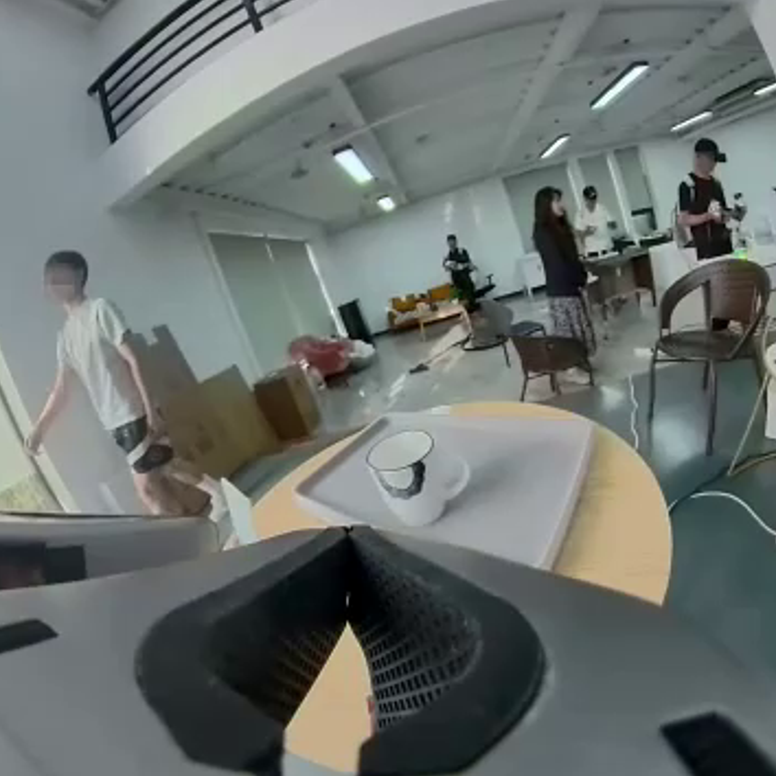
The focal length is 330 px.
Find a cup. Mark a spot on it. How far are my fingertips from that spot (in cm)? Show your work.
Where the fingertips would meet: at (326, 523), depth ~ 10.7 cm
Cup: at (415, 478), depth ~ 32.4 cm
Ahead = object depth - fingertip depth = 32.4 - 10.7 = 21.7 cm
Right of the fingertips ~ 7.6 cm
Down from the fingertips ~ 6.1 cm
Straight-line distance = sqrt(ahead**2 + right**2 + down**2) = sqrt(21.7**2 + 7.6**2 + 6.1**2) = 23.8 cm
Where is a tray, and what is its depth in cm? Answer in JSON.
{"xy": [516, 503], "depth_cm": 33.1}
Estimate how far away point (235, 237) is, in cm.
389.3
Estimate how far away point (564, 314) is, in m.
2.254
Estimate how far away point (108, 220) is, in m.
2.149
